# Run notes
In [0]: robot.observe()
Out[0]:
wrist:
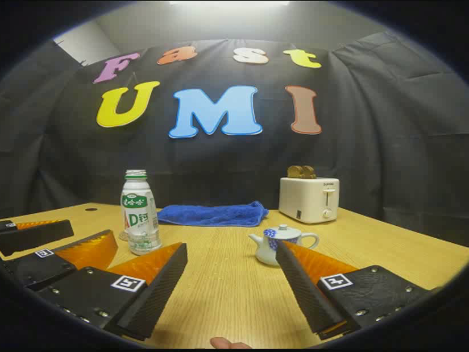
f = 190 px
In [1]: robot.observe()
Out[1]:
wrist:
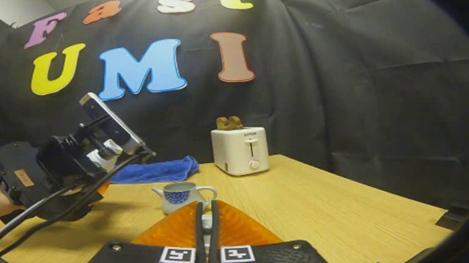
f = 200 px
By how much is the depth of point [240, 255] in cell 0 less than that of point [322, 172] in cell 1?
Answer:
16.6 centimetres.
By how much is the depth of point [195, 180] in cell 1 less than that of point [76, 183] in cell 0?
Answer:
12.2 centimetres.
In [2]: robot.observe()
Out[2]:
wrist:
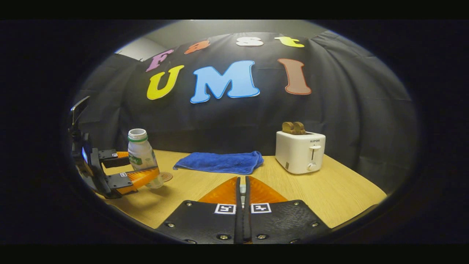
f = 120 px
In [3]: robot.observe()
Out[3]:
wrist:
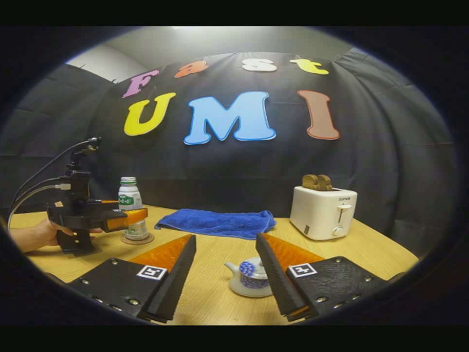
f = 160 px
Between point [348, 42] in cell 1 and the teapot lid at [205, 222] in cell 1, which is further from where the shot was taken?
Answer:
Point [348, 42] in cell 1.
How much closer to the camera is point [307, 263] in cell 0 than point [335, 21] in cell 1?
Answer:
47.8 centimetres.
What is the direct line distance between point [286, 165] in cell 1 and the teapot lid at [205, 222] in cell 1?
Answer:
55.0 centimetres.
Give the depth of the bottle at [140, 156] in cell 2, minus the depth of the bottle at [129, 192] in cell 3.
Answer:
-10.5 centimetres.
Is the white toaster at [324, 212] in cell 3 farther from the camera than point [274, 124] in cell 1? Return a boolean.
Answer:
False
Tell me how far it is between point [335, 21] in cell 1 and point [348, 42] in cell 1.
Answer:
12.9 centimetres.
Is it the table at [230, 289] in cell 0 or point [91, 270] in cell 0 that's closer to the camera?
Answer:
Point [91, 270] in cell 0.
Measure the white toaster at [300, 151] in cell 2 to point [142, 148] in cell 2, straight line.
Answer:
40.8 centimetres.
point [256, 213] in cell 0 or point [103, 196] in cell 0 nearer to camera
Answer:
Point [256, 213] in cell 0.
